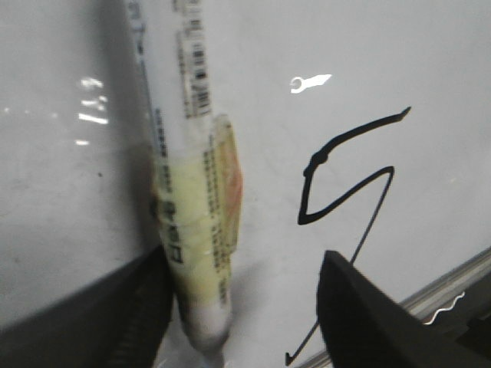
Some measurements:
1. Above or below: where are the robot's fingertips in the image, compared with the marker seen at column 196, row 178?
The robot's fingertips appear below the marker seen at column 196, row 178 in the image.
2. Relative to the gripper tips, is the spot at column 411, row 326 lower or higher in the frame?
In the frame, the spot at column 411, row 326 appears lower than the gripper tips.
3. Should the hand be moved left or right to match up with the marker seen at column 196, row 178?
Confirmed: left.
